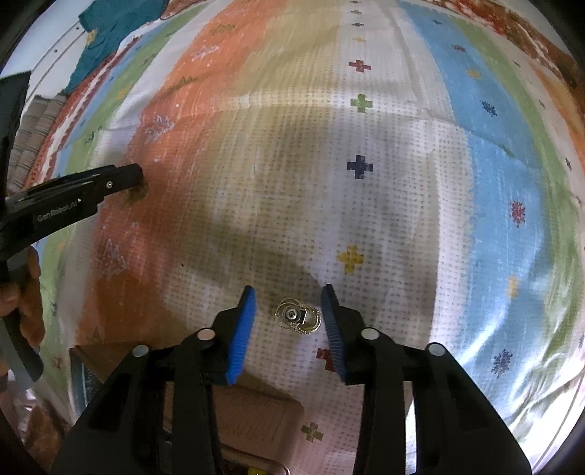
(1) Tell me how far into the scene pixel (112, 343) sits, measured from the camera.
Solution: 0.131 m.
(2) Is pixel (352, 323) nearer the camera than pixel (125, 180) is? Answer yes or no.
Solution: Yes.
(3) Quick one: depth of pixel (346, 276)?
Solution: 0.122 m.
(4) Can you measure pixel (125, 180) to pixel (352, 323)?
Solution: 0.180 m.
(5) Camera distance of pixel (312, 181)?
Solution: 0.136 m.
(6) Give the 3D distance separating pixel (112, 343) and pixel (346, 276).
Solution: 0.199 m.
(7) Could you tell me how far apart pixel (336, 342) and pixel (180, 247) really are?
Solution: 0.120 m.
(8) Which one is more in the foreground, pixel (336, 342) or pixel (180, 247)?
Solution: Pixel (336, 342).
